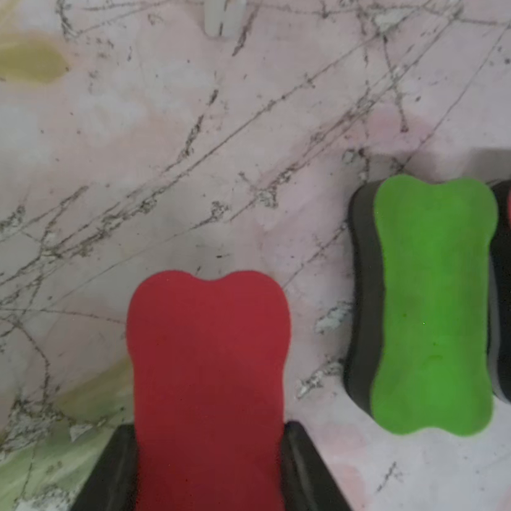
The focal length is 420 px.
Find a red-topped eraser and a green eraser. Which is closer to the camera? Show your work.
Red-topped eraser: pixel (209, 331), depth ≈ 9.1 cm
Green eraser: pixel (422, 228), depth ≈ 12.1 cm
Compare the depths: 9.1 < 12.1
Answer: red-topped eraser
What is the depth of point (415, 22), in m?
0.145
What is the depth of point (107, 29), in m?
0.142
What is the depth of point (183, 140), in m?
0.141
